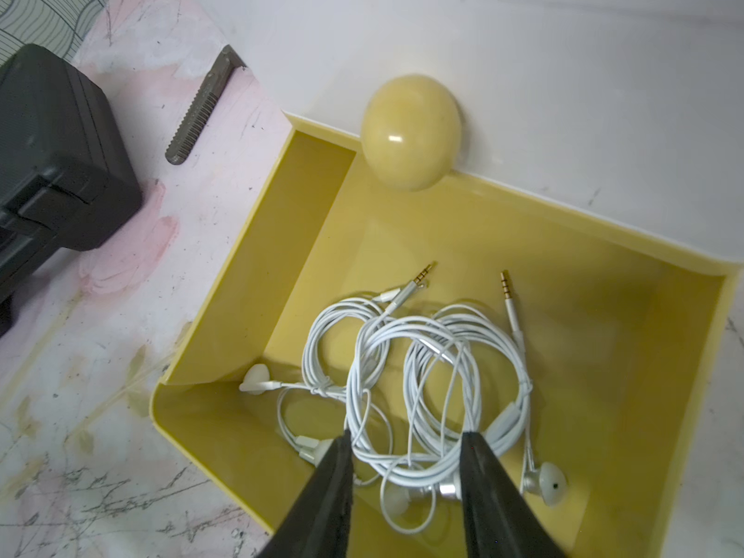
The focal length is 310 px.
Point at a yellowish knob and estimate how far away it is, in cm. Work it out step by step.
Pixel: (413, 121)
Endpoints: (361, 132), (461, 132)
Size in the image = 461 - 361 = 100 px
Real size ~ 2.7 cm
Depth = focal length * real size / size in the image = 310 * 2.7 / 100 = 8.4 cm
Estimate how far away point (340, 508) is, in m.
0.079
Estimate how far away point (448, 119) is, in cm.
8.0
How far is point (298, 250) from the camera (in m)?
0.199
